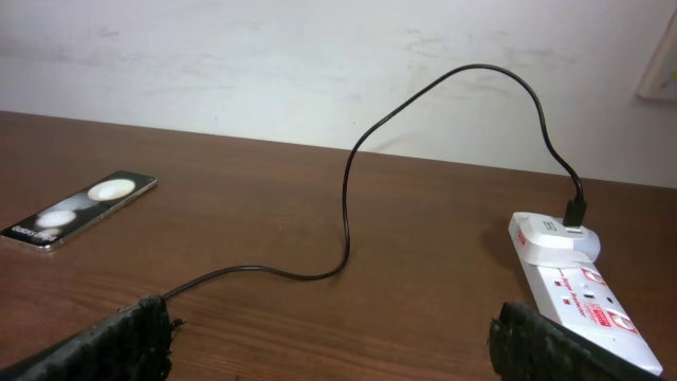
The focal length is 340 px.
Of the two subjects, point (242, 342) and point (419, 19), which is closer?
point (242, 342)

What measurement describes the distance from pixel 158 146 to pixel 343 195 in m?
0.363

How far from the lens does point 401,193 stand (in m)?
0.503

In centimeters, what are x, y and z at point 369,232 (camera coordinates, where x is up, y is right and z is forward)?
(-5.2, 4.1, 41.5)

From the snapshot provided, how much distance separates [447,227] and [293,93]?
347 mm

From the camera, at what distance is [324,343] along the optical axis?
0.280 metres

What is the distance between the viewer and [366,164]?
1.907 feet

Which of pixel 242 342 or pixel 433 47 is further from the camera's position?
pixel 433 47

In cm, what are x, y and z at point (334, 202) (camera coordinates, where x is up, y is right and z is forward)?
(-1.8, -0.1, 47.1)

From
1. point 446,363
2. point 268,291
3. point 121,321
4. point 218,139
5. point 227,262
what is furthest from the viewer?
point 218,139

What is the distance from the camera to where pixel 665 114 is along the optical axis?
20.10 inches

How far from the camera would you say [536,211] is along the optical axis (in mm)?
477

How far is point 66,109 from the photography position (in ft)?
2.292

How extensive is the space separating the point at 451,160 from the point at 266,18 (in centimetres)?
39.1

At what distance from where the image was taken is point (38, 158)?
0.541 m

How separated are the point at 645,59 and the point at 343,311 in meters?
0.552

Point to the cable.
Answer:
(344, 201)

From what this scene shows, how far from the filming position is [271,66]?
584 millimetres
